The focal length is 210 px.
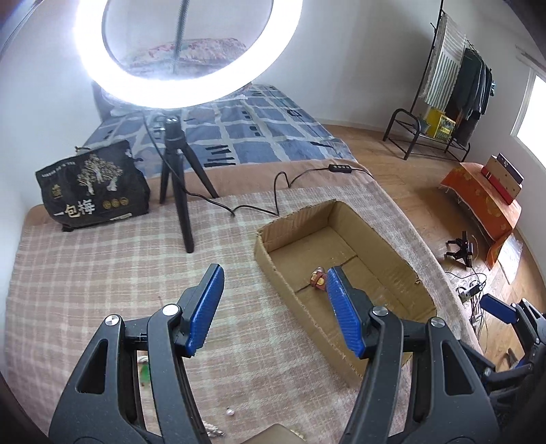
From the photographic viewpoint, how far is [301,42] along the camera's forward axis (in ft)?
3.62

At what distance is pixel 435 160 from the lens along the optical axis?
1747mm

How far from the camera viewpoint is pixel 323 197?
0.44m

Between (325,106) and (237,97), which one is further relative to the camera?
(325,106)

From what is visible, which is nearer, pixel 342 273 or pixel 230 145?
pixel 342 273

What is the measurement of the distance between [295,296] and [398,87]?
2.19 meters

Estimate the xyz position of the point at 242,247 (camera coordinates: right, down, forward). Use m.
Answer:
(-0.051, 0.050, 0.333)

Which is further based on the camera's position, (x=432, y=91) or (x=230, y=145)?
(x=432, y=91)

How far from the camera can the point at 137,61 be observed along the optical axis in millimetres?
150

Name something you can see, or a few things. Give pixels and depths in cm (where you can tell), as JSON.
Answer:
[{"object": "watch", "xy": [318, 278], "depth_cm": 29.5}, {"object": "black bag", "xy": [92, 184]}, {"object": "box", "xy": [290, 225], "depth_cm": 32.5}]

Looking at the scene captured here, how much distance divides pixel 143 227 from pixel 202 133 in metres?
0.42

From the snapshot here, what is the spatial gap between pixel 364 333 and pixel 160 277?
29.4 cm

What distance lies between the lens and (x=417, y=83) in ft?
4.82

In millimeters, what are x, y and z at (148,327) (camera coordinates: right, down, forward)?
(-46, 41, 60)

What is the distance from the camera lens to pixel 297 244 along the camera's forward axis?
0.35 m

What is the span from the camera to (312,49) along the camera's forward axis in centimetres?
115.7

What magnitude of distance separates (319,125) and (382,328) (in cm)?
86.8

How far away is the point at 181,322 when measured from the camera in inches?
2.68
